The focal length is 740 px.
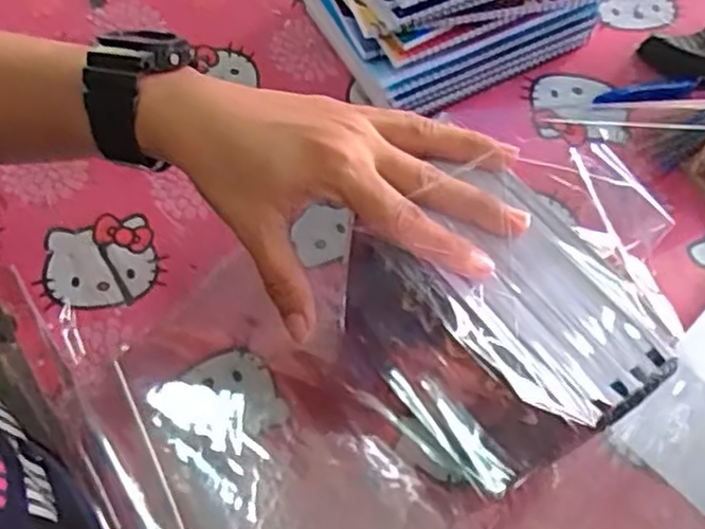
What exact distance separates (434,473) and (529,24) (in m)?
0.34

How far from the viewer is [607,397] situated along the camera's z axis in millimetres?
304

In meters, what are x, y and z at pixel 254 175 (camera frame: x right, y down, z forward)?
(-0.042, -0.038, 0.318)

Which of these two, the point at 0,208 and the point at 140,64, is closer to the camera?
the point at 140,64

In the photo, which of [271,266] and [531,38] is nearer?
[271,266]

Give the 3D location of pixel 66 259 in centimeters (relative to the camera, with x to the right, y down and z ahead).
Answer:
(-20.7, -0.3, 53.8)

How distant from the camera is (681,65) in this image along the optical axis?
2.110 ft

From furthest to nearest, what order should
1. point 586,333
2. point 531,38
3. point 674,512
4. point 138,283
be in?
point 531,38
point 138,283
point 674,512
point 586,333

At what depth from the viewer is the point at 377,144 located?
1.087 feet

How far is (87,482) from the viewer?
47.1cm

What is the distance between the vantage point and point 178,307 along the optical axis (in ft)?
1.72

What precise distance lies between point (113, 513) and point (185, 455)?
55mm

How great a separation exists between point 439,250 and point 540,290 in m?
0.05

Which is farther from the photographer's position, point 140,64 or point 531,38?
point 531,38

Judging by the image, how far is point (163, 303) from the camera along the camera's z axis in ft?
1.73

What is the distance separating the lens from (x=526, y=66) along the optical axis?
0.61m

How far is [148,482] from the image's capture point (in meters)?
0.48

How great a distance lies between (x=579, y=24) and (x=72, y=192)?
42.4cm

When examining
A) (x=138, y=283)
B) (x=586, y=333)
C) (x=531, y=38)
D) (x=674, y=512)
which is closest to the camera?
(x=586, y=333)

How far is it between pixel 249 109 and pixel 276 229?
5.4cm

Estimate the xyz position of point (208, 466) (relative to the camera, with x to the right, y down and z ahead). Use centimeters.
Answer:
(-9.4, 13.1, 48.3)

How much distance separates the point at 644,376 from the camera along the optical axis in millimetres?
311

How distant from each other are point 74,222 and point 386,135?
0.31 meters
